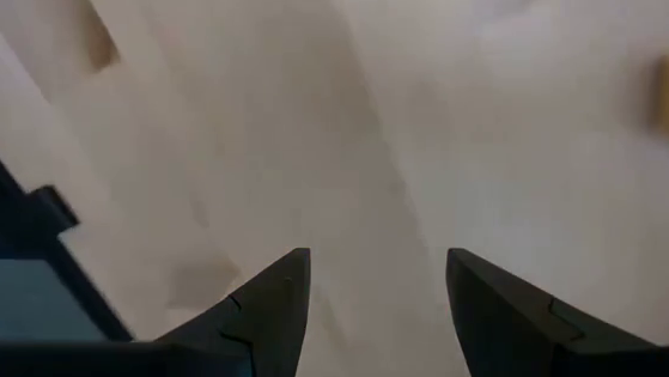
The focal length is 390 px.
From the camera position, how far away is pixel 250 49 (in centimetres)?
16.1

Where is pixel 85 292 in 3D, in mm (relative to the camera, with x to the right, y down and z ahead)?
(-143, 60, 224)

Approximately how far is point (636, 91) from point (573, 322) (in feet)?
0.420

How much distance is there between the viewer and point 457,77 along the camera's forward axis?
0.506 feet

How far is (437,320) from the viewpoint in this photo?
0.201 m

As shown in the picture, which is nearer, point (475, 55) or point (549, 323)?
point (549, 323)

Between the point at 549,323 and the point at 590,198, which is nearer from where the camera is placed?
the point at 549,323

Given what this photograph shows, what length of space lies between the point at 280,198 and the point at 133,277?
0.102 metres

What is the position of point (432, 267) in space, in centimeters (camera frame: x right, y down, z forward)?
(4.8, 3.9, 18.9)

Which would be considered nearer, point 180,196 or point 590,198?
point 590,198

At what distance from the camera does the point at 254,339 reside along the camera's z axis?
0.061 metres

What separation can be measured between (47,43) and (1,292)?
0.513 ft

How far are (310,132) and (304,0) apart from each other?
52mm

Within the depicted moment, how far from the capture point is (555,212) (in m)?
0.170

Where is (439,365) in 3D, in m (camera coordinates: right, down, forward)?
(0.058, 0.098, 0.213)

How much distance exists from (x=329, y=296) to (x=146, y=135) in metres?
0.119

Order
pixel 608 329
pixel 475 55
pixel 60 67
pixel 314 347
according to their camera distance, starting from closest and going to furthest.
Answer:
pixel 608 329 → pixel 475 55 → pixel 60 67 → pixel 314 347

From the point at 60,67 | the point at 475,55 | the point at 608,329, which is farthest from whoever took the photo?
the point at 60,67

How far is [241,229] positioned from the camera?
196 mm

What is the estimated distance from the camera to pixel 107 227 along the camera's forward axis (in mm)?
206

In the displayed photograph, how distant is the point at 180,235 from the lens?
0.662 ft

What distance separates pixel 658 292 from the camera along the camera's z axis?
0.178 m

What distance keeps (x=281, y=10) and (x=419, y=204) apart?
0.100 m
